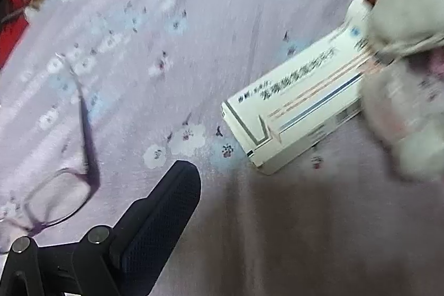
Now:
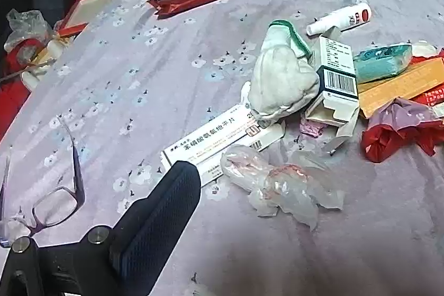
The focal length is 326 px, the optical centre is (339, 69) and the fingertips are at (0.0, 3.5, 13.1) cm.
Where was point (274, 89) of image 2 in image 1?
[430, 8]
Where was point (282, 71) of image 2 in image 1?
out of view
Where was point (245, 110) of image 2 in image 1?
[351, 39]
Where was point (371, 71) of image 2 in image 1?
out of view
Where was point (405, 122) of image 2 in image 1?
out of view
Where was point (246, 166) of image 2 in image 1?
[393, 114]
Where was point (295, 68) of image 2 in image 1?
out of view
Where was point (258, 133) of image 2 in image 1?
[378, 73]
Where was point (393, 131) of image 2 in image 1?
out of view
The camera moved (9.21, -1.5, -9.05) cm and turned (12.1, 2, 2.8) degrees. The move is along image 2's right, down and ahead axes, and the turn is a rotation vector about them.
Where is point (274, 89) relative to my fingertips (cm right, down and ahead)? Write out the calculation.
Match in image 1: (430, 8)
Lens distortion: small
Corrected for the turn = (430, 8) rotated by (-12.1, -2, -2.8) degrees = (415, 74)
Shift in x = 415 - 274 = 141 px
Pixels from centre = 415 - 339 = 76 px
Depth = (focal length × move right - pixels from centre × move ahead) / shift = (326 × 9.21 - 76 × (-9.05)) / 141 = (3002.46 - (-687.8)) / 141 = 3690.26 / 141 = 26.2 cm
Right of the camera = (x - centre x) × depth / focal length = (274 - 339) × 26.2 / 326 = -5.2 cm
Down from the camera = (y - centre y) × depth / focal length = (89 - 69) × 26.2 / 326 = 1.6 cm
From the fingertips = (right, down, depth) - fingertips = (-5.2, 1.6, 26.2) - (0.0, 3.5, 13.1) = (-5.2, -1.9, 13.1) cm
Between the fingers? no
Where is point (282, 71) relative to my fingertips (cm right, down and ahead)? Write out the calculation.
Match in image 1: out of view, so can't triangulate
Depth ≈ 25.8 cm
Right of the camera = (x - centre x) × depth / focal length = (282 - 339) × 25.8 / 326 = -4.5 cm
Down from the camera = (y - centre y) × depth / focal length = (71 - 69) × 25.8 / 326 = 0.2 cm
From the fingertips = (right, down, depth) - fingertips = (-4.5, 0.2, 25.8) - (0.0, 3.5, 13.1) = (-4.5, -3.3, 12.7) cm
Between the fingers? no
